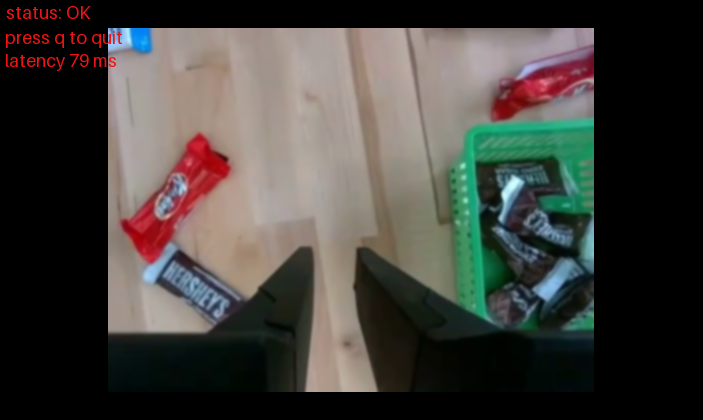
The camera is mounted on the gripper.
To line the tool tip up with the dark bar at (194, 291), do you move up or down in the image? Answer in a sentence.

Shift down, then it points at the dark bar at (194, 291).

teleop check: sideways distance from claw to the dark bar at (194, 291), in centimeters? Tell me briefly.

9.2cm to the left, more or less.

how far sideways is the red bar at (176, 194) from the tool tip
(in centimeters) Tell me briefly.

For the red bar at (176, 194): 10.3cm to the left.

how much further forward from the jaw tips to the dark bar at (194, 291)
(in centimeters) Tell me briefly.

About 10.1cm.

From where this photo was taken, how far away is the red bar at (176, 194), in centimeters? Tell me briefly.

Maybe 22.9cm.

